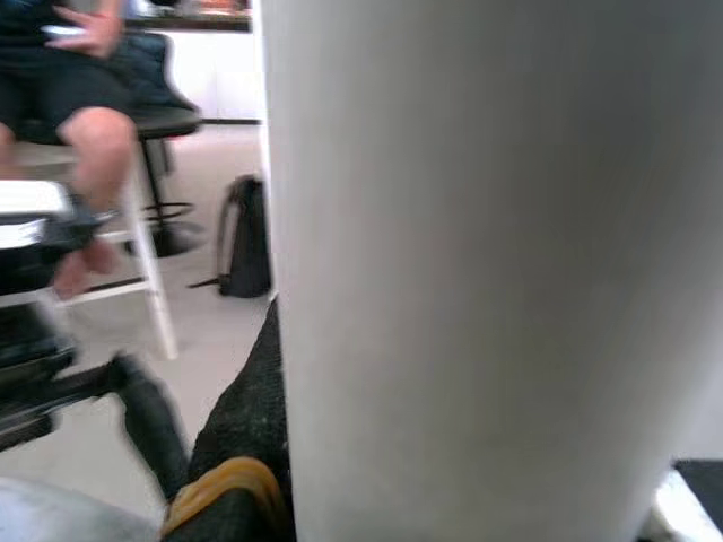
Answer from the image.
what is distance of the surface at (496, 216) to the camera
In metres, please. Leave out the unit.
0.054

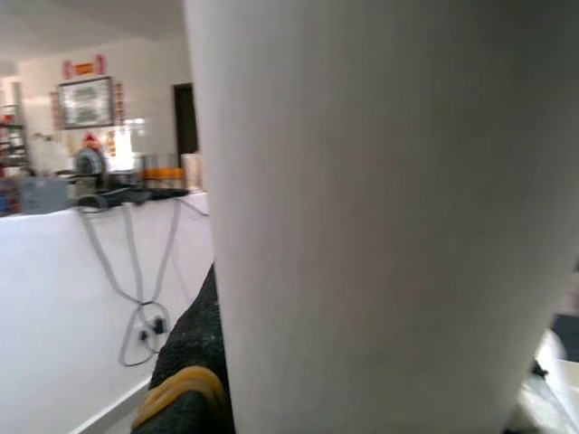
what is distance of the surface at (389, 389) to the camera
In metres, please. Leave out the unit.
0.058

